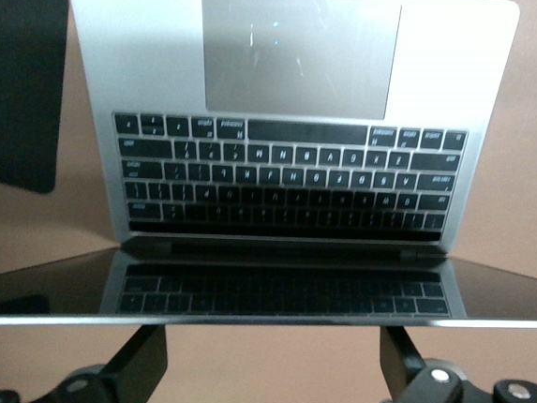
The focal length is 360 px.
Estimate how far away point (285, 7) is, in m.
0.246
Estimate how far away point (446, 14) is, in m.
0.252
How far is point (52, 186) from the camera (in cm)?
29.8
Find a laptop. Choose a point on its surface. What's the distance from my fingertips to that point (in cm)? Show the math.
Where the fingertips would meet: at (275, 325), depth ≈ 16.4 cm
Laptop: at (291, 130), depth ≈ 28.0 cm
Forward = object depth − fingertip depth = 28.0 − 16.4 = 11.6 cm
Right of the fingertips ≈ 0.5 cm
Down from the fingertips ≈ -10.7 cm
Distance = √(forward² + right² + down²) = √(11.6² + 0.5² + (-10.7)²) = 15.8 cm
